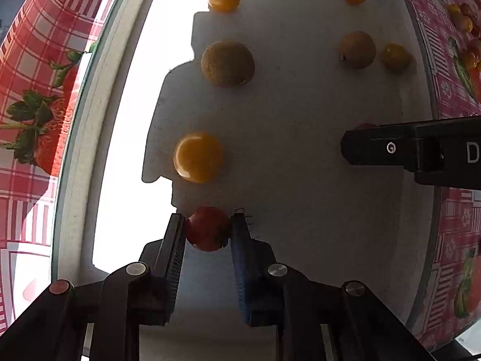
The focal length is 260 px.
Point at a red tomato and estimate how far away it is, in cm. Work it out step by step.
Location: (209, 226)
Endpoints: (208, 206), (208, 251)
Span in the image = 251 - 206 = 45 px
Real span ≈ 2.1 cm
Depth = focal length * real span / span in the image = 260 * 2.1 / 45 = 12.1 cm
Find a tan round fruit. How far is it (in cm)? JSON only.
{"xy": [227, 62], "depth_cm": 12.2}
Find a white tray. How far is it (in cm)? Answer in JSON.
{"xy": [337, 221], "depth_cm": 13.4}
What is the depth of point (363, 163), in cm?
12.4
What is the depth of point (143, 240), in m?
0.127
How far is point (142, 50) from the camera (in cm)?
14.5
